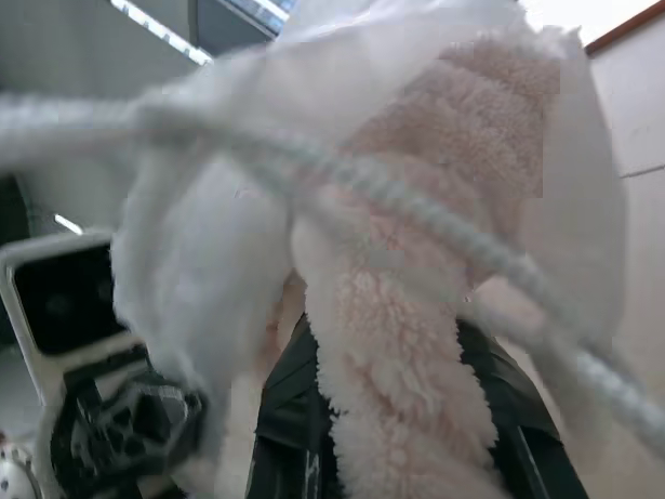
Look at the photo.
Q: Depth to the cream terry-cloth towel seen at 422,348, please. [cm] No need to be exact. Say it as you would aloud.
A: six centimetres
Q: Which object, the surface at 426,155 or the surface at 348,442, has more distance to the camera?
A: the surface at 426,155
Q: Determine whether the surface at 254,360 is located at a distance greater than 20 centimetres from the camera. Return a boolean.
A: false
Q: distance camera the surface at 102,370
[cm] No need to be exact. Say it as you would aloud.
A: fourteen centimetres
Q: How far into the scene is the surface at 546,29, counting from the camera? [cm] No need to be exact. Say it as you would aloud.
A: ten centimetres
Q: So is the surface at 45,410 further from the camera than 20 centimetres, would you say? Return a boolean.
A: false
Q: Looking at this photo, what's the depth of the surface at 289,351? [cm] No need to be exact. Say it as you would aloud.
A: six centimetres
